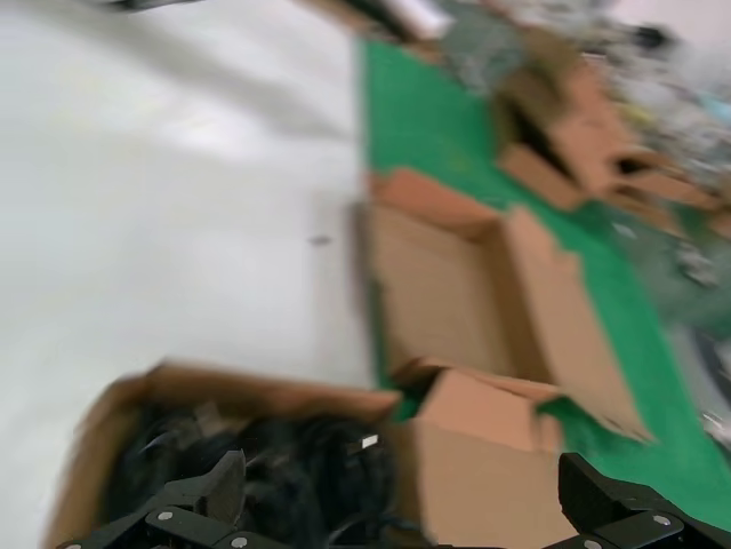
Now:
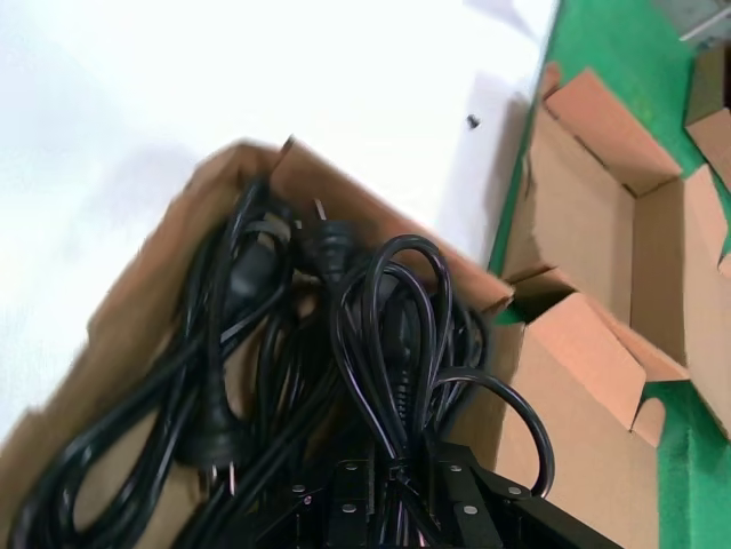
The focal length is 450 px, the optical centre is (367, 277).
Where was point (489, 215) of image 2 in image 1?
[358, 320]
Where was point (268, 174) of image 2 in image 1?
[153, 390]
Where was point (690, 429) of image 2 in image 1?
[583, 426]
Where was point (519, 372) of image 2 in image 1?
[426, 462]
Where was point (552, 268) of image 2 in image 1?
[422, 358]
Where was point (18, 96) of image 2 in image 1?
out of view
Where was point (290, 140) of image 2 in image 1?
[163, 359]
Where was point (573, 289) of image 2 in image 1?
[446, 367]
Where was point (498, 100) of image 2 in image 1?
[337, 210]
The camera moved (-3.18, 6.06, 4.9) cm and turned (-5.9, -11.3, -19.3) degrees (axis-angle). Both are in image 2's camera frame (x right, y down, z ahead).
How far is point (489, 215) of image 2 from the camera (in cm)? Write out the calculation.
In image 1: (358, 320)
Lens distortion: small
Corrected for the turn = (358, 320) rotated by (5.9, 11.3, 19.3) degrees = (440, 284)
Parallax in y = 284 - 215 = 69 px
Pixels from centre = 284 - 277 = 7 px
Depth = (focal length · move down - pixels from centre · move ahead) / parallax = (450 · 6.06 - 7 · 4.9) / 69 = (2727 - 34.3) / 69 = 2692.7 / 69 = 39.0 cm
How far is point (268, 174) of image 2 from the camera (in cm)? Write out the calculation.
In image 1: (153, 390)
Lens distortion: small
Corrected for the turn = (153, 390) rotated by (5.9, 11.3, 19.3) degrees = (239, 280)
Parallax in y = 280 - 174 = 106 px
Pixels from centre = 280 - 277 = 3 px
Depth = (focal length · move down - pixels from centre · move ahead) / parallax = (450 · 6.06 - 3 · 4.9) / 106 = (2727 - 14.7) / 106 = 2712.3 / 106 = 25.6 cm
